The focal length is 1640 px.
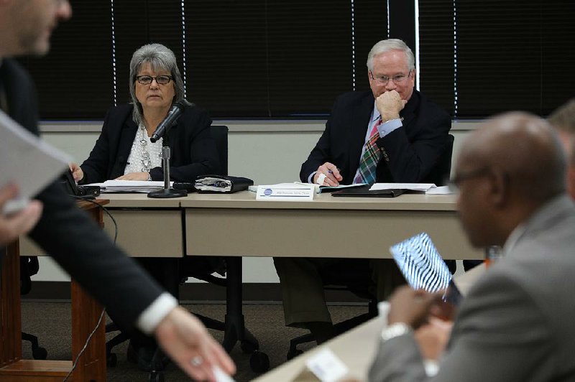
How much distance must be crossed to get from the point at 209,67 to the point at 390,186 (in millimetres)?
3275

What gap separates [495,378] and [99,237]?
0.86 metres

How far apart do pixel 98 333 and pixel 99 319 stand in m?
0.10

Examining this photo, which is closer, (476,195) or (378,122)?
(476,195)

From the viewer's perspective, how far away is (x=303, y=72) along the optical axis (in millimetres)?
10166

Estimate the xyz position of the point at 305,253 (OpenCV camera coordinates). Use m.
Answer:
(0.07, 0.26, 6.77)

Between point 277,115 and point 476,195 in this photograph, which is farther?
point 277,115

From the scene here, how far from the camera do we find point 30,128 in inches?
114

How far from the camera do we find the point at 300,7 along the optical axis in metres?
10.1

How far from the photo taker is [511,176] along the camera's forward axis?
231 centimetres

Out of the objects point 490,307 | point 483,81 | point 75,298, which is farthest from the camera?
point 483,81

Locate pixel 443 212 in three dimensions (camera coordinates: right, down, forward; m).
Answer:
(0.63, 0.09, 6.55)

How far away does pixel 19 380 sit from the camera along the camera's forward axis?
6.28 meters

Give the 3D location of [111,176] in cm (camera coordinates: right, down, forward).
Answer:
(-92, -8, 854)

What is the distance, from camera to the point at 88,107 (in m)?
10.5

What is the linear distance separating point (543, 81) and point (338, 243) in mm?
3538

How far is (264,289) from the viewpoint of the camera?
10323 millimetres

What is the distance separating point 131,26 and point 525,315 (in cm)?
834

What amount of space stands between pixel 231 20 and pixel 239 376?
3.37 meters

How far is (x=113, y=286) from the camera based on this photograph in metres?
2.77

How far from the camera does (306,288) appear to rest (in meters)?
7.13

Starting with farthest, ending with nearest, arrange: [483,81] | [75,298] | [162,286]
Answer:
[483,81], [162,286], [75,298]

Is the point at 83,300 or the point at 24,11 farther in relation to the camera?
the point at 83,300
